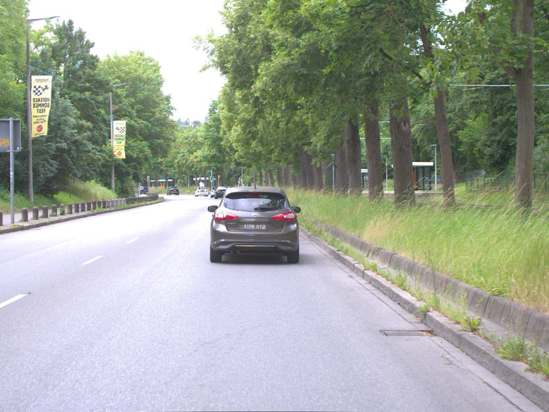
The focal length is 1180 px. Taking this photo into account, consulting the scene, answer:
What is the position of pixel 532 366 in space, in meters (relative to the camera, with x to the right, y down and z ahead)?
(2.03, 1.25, 9.28)

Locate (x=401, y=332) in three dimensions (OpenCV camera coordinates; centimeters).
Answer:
(135, 133, 1253)

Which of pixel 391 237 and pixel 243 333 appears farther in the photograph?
pixel 391 237

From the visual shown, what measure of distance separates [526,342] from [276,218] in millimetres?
12865

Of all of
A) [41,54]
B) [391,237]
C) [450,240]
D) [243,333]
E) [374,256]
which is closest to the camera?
[243,333]

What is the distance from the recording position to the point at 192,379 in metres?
9.22

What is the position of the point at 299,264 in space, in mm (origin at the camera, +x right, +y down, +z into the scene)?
(477, 1136, 22858)

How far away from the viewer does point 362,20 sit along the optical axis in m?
25.3

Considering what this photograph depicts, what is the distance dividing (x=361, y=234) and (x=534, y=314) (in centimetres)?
1748

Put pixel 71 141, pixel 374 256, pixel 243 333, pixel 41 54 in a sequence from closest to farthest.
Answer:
pixel 243 333, pixel 374 256, pixel 71 141, pixel 41 54

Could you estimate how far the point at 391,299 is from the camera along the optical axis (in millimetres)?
16164

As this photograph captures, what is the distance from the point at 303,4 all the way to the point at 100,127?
50.3 metres

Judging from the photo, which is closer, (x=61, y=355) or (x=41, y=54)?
(x=61, y=355)

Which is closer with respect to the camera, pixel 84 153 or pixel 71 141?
pixel 71 141

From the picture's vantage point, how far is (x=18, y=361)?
9.98m

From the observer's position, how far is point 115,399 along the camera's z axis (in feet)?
27.4

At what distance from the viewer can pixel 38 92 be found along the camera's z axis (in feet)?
239

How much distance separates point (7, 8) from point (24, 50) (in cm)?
430

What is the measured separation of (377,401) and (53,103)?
62453mm

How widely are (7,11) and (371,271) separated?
52.1m

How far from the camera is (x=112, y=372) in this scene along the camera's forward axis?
966 cm

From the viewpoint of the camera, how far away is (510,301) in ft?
38.9

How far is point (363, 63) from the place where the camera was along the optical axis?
31277mm
